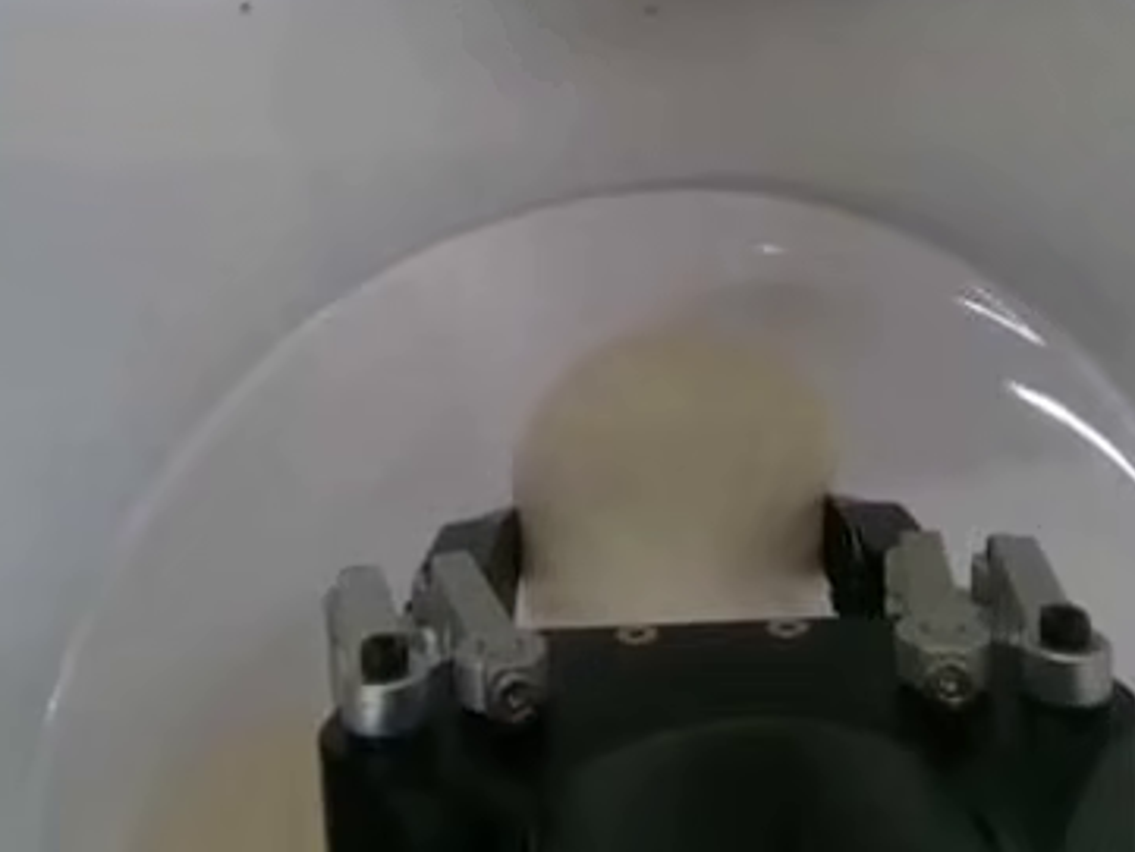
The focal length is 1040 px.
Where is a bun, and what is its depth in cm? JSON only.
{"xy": [674, 457], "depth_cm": 22.8}
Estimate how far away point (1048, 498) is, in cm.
29.7
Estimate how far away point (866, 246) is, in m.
0.292
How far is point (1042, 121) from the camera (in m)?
0.316
